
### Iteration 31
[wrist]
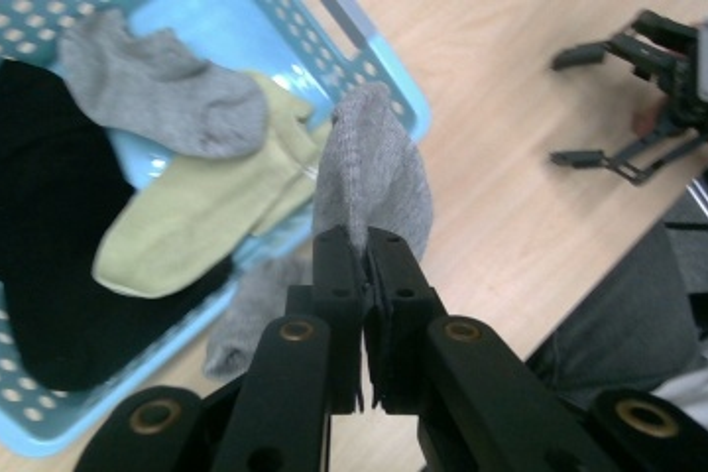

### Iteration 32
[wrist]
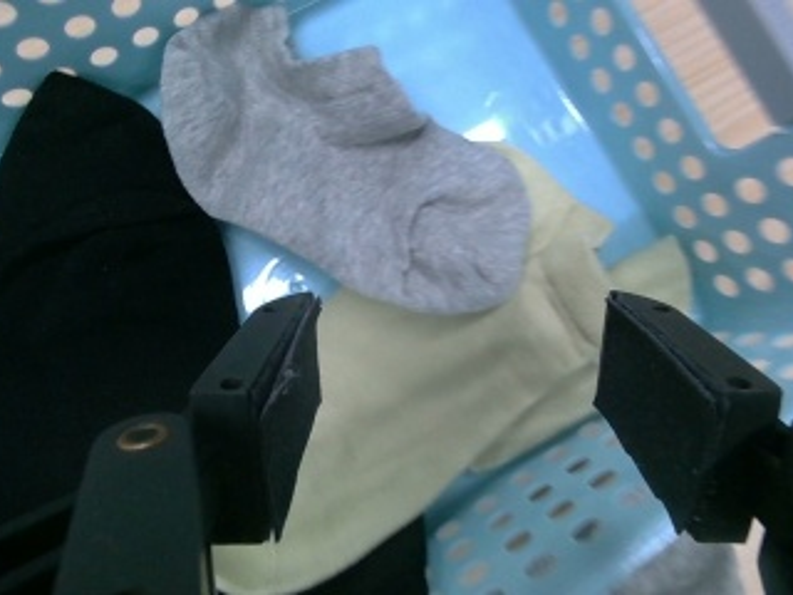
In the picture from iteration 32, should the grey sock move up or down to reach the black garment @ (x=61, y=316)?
down
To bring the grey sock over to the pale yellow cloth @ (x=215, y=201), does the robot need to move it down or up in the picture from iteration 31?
down
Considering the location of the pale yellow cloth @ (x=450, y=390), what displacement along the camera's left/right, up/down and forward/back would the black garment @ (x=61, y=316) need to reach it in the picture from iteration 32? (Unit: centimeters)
12.6 to the right; 2.7 down; 1.8 forward
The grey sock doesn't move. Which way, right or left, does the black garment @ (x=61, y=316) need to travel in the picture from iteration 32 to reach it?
right
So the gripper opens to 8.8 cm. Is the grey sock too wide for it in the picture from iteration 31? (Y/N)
N
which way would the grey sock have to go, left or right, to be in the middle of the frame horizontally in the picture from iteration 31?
right
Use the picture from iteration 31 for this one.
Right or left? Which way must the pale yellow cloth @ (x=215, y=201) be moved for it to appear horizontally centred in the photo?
right
